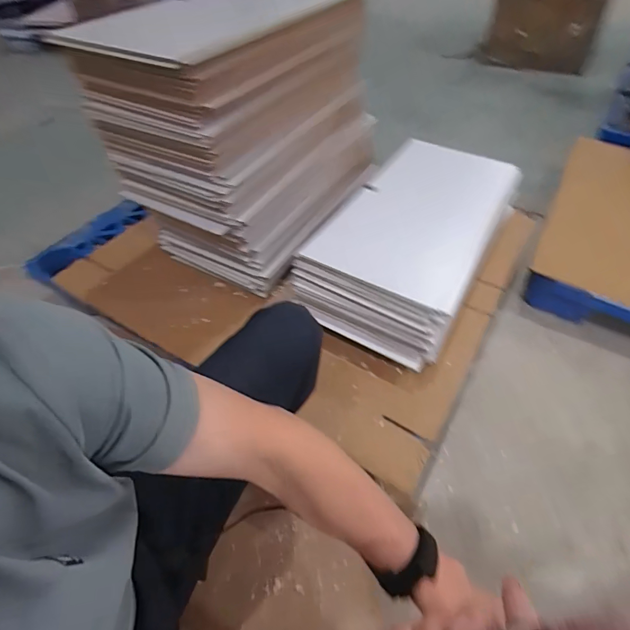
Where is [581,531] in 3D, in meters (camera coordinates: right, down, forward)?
(0.542, 0.438, 0.838)

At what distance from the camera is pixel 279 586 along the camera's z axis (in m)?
0.80

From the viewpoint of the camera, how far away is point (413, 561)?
41.1cm

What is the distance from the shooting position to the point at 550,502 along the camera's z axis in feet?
2.86

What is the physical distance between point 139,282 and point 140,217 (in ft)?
0.94

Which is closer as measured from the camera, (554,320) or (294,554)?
(294,554)

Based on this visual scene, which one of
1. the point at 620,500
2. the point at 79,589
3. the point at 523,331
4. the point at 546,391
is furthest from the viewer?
the point at 523,331

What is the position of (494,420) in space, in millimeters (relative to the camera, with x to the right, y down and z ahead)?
(424, 248, 969)

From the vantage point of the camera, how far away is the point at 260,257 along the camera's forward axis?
38.42 inches

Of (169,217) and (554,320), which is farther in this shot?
(554,320)

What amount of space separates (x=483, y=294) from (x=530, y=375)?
24.3 centimetres

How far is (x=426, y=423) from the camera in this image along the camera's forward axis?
822mm

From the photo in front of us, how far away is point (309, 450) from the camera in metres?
0.41

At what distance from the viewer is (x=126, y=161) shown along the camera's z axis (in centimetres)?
86.7

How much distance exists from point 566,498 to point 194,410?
895 mm

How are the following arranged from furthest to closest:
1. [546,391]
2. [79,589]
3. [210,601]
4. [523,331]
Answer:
1. [523,331]
2. [546,391]
3. [210,601]
4. [79,589]

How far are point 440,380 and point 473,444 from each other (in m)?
0.17

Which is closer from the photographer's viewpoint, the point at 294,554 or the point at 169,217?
the point at 294,554

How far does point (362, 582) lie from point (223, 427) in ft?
2.02

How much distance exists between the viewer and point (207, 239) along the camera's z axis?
0.97 m

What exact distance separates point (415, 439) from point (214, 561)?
0.46m

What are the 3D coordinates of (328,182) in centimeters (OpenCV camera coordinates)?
(3.8, -37.1, 112.2)

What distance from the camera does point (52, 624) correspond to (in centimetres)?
24.3
